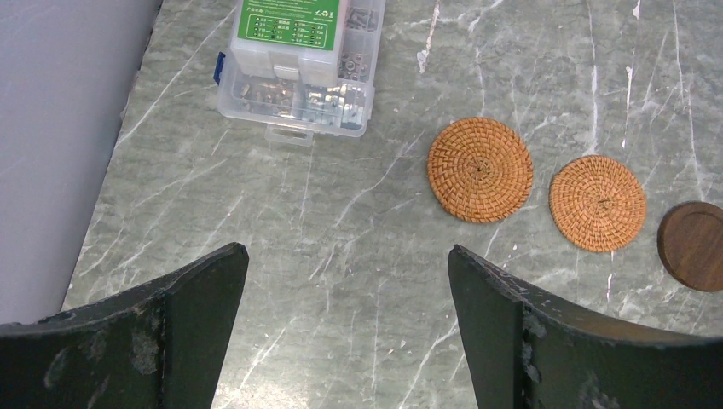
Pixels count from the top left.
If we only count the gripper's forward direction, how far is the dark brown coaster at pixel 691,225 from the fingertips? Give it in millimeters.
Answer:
142 millimeters
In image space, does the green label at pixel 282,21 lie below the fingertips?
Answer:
No
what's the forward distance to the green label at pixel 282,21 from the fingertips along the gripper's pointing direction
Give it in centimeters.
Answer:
21.4 centimeters
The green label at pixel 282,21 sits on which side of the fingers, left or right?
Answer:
Left
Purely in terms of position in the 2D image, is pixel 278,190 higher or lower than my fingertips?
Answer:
Higher
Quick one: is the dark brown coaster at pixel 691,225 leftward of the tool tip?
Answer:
No
